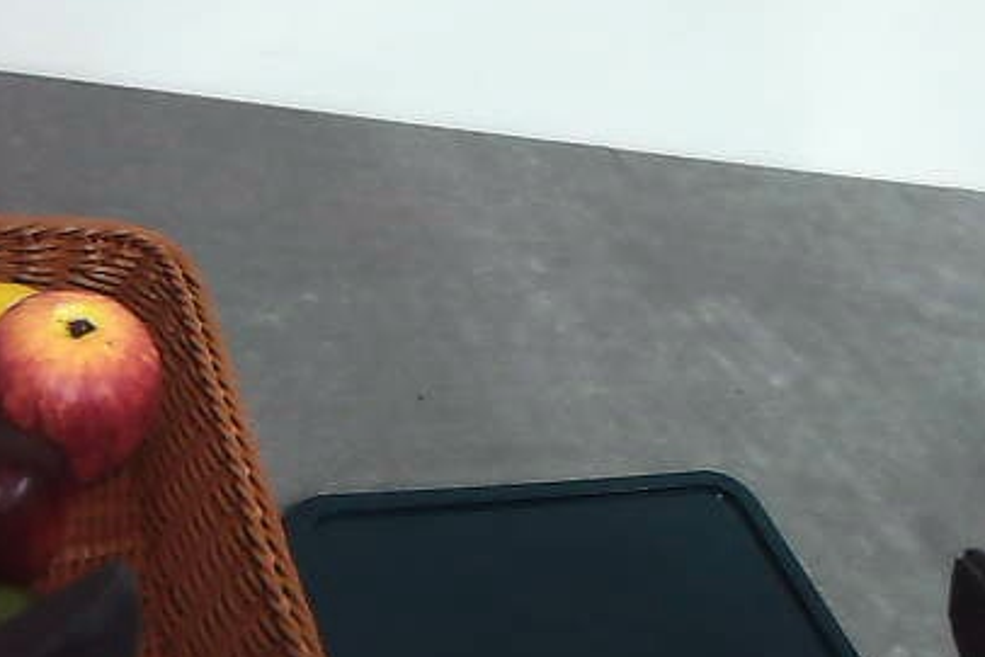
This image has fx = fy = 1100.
With 12 o'clock as straight ahead, which is closer to the direction of the red apple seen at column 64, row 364 for a viewer in front of the camera looking back at it: 9 o'clock or 3 o'clock?
A. 3 o'clock
B. 9 o'clock
A.
Before grasping, the arm should get the red apple into the image centre. Should the camera yaw right or left?
A. right
B. left
B.
